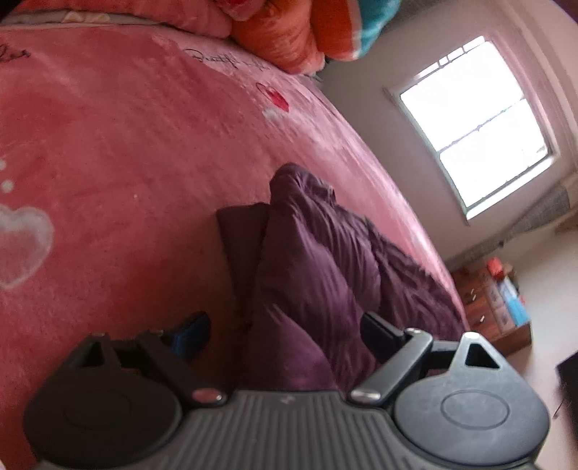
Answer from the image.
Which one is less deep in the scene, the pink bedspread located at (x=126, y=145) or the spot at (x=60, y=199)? the spot at (x=60, y=199)
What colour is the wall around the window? Whitish grey
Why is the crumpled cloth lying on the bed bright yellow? The crumpled cloth isn't yellow; it's a dark purple or maroon.
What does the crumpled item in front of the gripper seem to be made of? Soft fabric
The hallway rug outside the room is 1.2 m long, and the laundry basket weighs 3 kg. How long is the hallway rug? The hallway rug is 1.2 m long.
